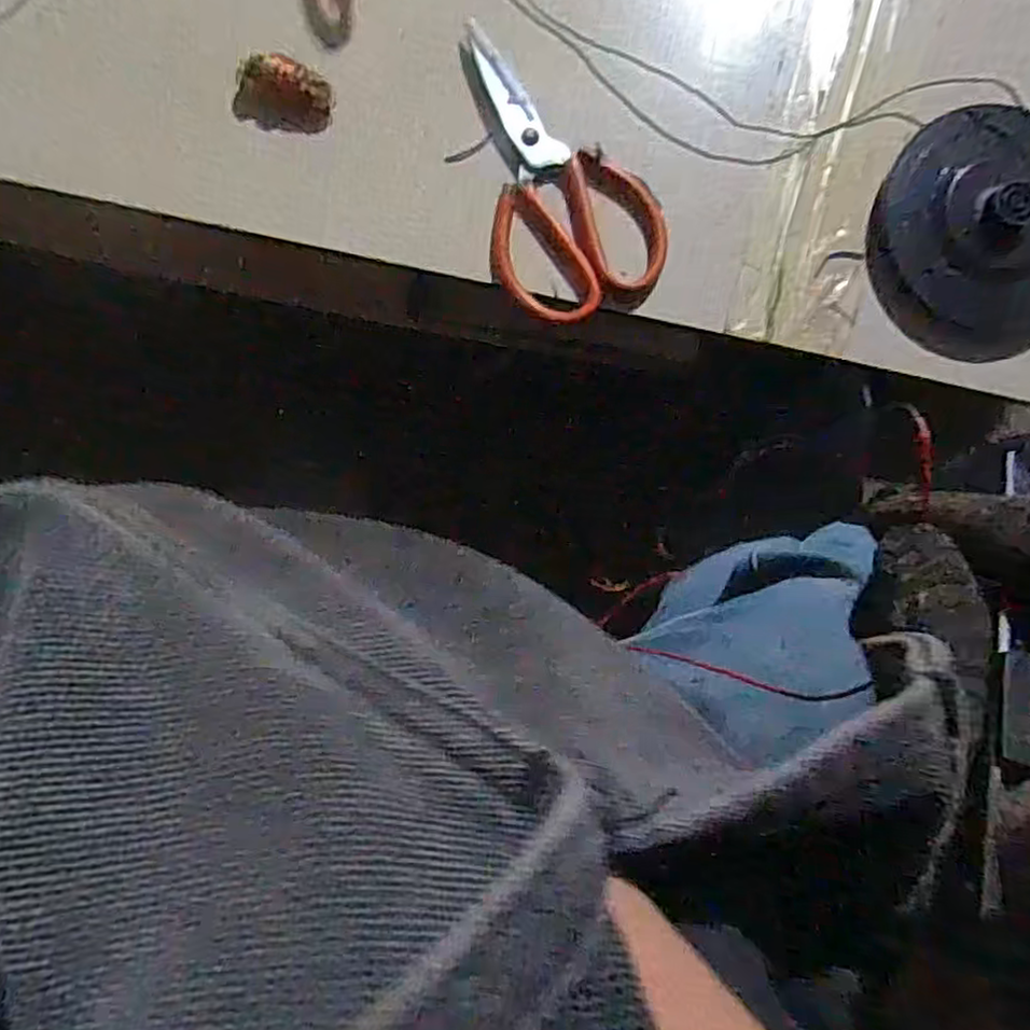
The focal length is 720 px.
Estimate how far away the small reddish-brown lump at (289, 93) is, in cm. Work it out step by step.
Endpoints: (233, 96), (334, 96)
Physical span ≈ 6.3 cm
Apparent span = 334 - 233 = 101 px
Distance from the camera = focal length × physical span / apparent span = 720 × 6.3 / 101 = 44.9 cm
